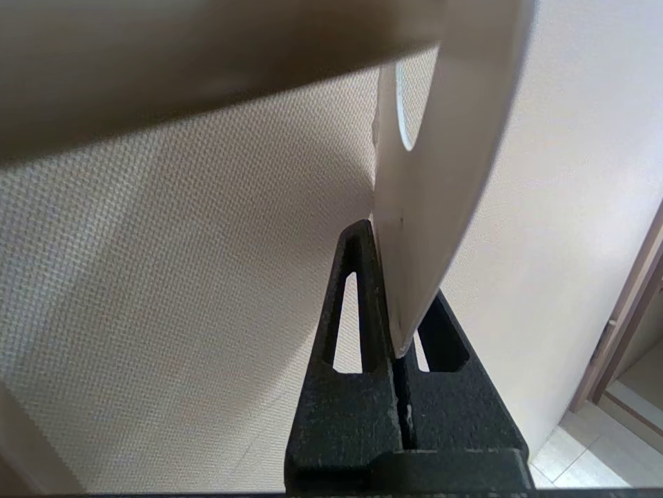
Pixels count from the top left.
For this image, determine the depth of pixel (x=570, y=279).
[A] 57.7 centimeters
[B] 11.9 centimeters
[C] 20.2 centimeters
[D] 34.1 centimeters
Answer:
[A]
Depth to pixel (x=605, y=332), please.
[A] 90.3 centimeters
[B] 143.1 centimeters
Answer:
[A]
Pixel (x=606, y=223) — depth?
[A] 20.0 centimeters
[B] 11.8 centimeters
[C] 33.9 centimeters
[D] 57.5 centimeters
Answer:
[D]
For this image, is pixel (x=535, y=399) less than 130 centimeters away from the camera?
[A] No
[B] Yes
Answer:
[B]
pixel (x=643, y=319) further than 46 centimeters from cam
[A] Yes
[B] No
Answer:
[A]
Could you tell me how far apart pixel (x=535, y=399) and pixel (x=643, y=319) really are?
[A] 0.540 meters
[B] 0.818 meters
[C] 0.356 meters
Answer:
[C]
